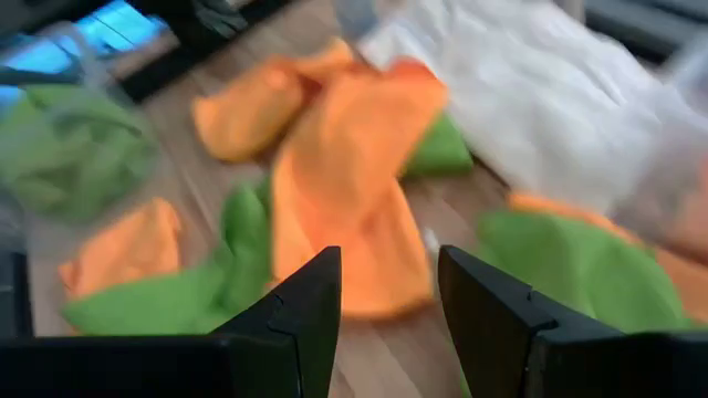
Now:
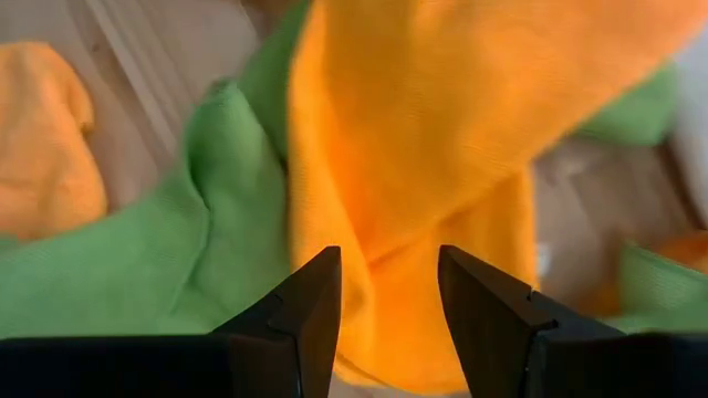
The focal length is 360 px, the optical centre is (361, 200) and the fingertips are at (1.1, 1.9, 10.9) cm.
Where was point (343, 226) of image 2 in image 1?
[306, 244]
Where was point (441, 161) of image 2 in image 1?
[347, 191]
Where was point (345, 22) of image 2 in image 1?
[299, 148]
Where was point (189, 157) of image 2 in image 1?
[225, 231]
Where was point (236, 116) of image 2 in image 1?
[247, 202]
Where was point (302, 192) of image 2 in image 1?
[280, 229]
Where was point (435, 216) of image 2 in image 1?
[353, 223]
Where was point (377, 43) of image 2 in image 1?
[311, 150]
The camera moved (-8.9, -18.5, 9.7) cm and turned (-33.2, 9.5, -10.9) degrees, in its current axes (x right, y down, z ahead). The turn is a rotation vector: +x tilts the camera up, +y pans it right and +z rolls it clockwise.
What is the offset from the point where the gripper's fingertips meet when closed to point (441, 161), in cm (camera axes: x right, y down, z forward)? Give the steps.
Match in image 1: (347, 191)
Lens distortion: small
Corrected for the turn = (347, 191) rotated by (33.2, -9.5, 10.9) degrees = (301, -61)
Shift in y = -61 - 161 = -222 px
Pixels from centre = -61 - 200 = -261 px
Depth = (focal length × move down - pixels from centre × move ahead) / shift = (360 × (-18.5) - (-261) × 9.7) / (-222) = (-6660 - (-2531.7)) / (-222) = -4128.3 / (-222) = 18.6 cm
Right of the camera = (x - centre x) × depth / focal length = (441 - 361) × 18.6 / 360 = 4.1 cm
Down from the camera = (y - centre y) × depth / focal length = (161 - 200) × 18.6 / 360 = -2.0 cm
From the fingertips = (right, down, depth) - fingertips = (4.1, -2.0, 18.6) - (1.1, 1.9, 10.9) = (3.0, -3.9, 7.7) cm
Would the fingertips close on that exact spot? no
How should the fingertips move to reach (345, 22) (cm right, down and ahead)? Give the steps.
Match in image 1: (299, 148)
Lens distortion: small
Corrected for the turn = (299, 148) rotated by (33.2, -9.5, 10.9) degrees = (242, -153)
Shift in y = -153 - 22 = -175 px
Pixels from centre = -153 - 200 = -353 px
Depth = (focal length × move down - pixels from centre × move ahead) / shift = (360 × (-18.5) - (-353) × 9.7) / (-175) = (-6660 - (-3424.1)) / (-175) = -3235.9 / (-175) = 18.5 cm
Right of the camera = (x - centre x) × depth / focal length = (345 - 361) × 18.5 / 360 = -0.8 cm
Down from the camera = (y - centre y) × depth / focal length = (22 - 200) × 18.5 / 360 = -9.1 cm
From the fingertips = (right, down, depth) - fingertips = (-0.8, -9.1, 18.5) - (1.1, 1.9, 10.9) = (-1.9, -11.0, 7.6) cm
Would the fingertips close on that exact spot? no
